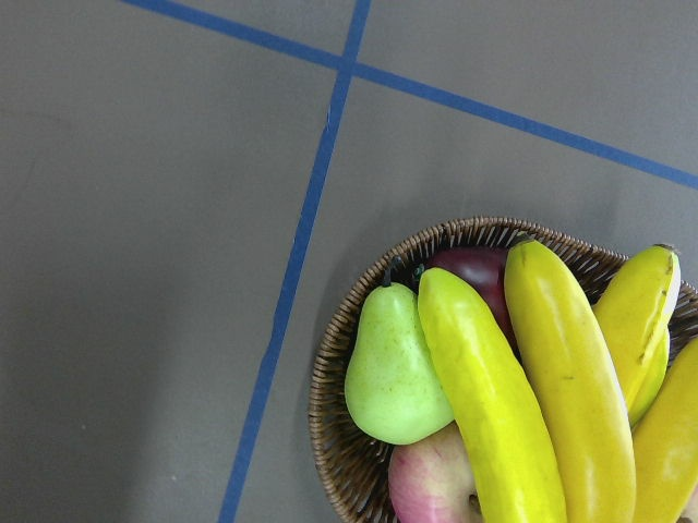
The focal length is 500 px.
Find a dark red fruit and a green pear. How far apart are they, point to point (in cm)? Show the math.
Dark red fruit: at (474, 272), depth ≈ 29.7 cm
Green pear: at (394, 365), depth ≈ 27.6 cm
Difference across the image ≈ 7.1 cm
Depth difference = 29.7 − 27.6 = 2.1 cm
Distance = √(difference across the image² + depth difference²) = √(7.1² + 2.1²) = 7.4 cm
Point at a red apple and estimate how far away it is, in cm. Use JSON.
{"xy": [431, 486], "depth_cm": 27.5}
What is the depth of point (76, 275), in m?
0.307
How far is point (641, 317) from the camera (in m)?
0.278
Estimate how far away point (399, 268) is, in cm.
31.5
